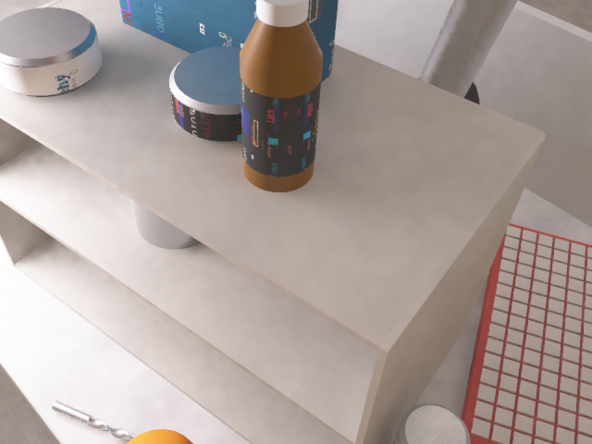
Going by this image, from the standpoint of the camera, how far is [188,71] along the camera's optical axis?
0.478 meters

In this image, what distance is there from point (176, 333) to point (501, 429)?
0.336 metres

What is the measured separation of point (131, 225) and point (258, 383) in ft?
0.653

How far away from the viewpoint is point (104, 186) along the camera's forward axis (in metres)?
0.626

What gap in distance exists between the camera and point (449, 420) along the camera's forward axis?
0.476 meters

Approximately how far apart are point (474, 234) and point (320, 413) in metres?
0.175

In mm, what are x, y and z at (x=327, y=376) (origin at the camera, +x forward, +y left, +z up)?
(494, -25, -120)

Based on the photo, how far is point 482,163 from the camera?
0.473 meters

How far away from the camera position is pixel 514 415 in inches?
24.01

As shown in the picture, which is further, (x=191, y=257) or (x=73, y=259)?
(x=73, y=259)

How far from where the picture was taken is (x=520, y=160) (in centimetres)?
47.6

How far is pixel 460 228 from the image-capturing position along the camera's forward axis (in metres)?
0.427

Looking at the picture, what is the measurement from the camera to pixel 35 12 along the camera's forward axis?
1.728ft

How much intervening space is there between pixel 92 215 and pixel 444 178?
0.330 m

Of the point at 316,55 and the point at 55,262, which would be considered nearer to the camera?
the point at 316,55

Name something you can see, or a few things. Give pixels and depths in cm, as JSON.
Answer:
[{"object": "can", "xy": [47, 52], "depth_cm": 48.8}, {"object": "bottle", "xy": [280, 96], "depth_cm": 38.4}, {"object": "keyboard", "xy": [534, 344], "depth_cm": 66.2}]

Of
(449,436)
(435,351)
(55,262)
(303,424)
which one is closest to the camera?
(449,436)

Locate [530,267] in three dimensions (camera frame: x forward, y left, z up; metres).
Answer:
(0.732, -0.270, -0.053)
